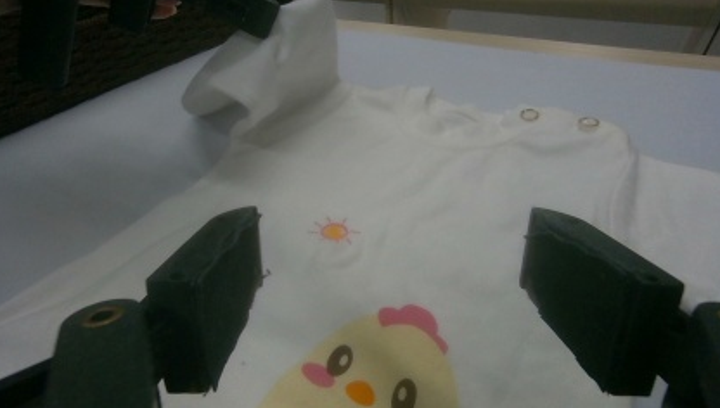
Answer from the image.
What's the distance to point (414, 277) from the camera position? Tell me briefly.
Answer: Point (414, 277) sits 184 millimeters from the camera.
Tell me the distance from the viewpoint to point (713, 232). Tell me briefly.
Answer: Point (713, 232) lies at roughly 184 millimeters from the camera.
depth of point (705, 19)
Tell me briefly.
Answer: Point (705, 19) sits 1215 millimeters from the camera.
Point (483, 142): more than 100 millimeters from the lens or not? Write 1 for yes and 0 for no.
Answer: 1
Next, the distance between point (414, 277) and point (705, 19). Tell me briefly.
Answer: The Euclidean distance from point (414, 277) to point (705, 19) measures 1621 millimeters.
How far is point (566, 305) from where the picture was taken? Tell me briefly.
Answer: In this image, the depth of point (566, 305) is roughly 81 millimeters.
What's the spatial distance between point (277, 301) and point (483, 142)? Tell me briefly.
Answer: A string stretched from point (277, 301) to point (483, 142) would measure 173 millimeters.
How far does the camera sit from point (277, 301)? Tell me briefly.
Answer: The depth of point (277, 301) is 181 millimeters.
